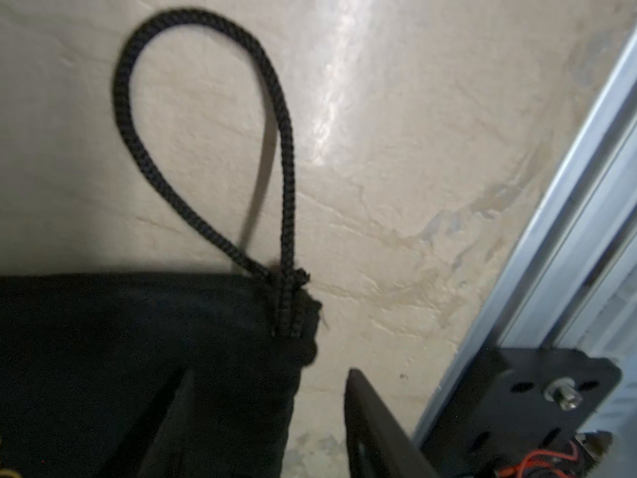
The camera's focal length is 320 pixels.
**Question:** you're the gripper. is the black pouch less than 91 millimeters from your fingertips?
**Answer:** Yes.

